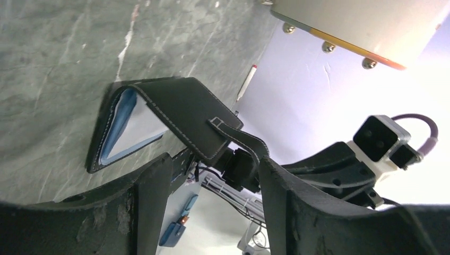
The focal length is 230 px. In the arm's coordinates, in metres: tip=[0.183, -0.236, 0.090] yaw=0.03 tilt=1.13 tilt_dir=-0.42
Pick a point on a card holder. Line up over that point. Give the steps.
Card holder: pixel (149, 106)
Going straight down, the gripper lands at: (168, 130)
Error right in the picture: about 0.008 m (measured in the arm's xy plane; from this camera angle, the point appears left of the landing spot)
Error up in the picture: about 0.005 m
Picture right, in the arm's axes = (cos(yaw), sin(yaw)) = (cos(0.03), sin(0.03)) = (1.000, 0.030)
Picture up, in the arm's axes = (-sin(yaw), cos(yaw)) = (-0.030, 1.000)
Move = error right * picture right + error up * picture up = 0.008 * (1.000, 0.030) + 0.005 * (-0.030, 1.000) = (0.008, 0.005) m
New position = tip + move = (0.183, -0.236) + (0.008, 0.005) = (0.191, -0.231) m
Distance to move = sqrt(0.008^2 + 0.005^2) = 0.009 m
Lined up before moving (within 0.02 m)? 0.009 < 0.02, so yes
